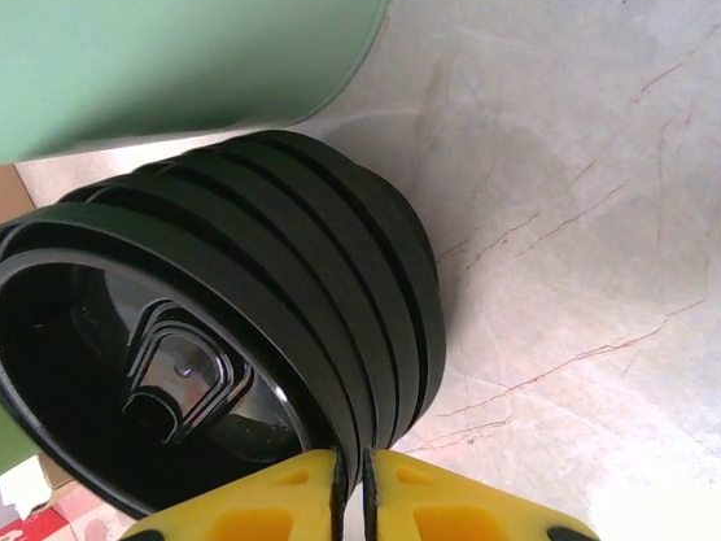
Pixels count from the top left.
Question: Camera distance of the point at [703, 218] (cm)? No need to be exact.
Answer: ~9 centimetres

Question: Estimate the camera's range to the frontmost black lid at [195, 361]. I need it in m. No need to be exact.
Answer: ~0.11 metres

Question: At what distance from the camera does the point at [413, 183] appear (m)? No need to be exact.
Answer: ~0.13 metres

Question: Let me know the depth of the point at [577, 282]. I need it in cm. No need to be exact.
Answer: ~11 centimetres

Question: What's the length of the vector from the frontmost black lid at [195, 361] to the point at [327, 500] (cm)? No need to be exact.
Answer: ~5 centimetres

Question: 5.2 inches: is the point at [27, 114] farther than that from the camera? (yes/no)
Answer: no

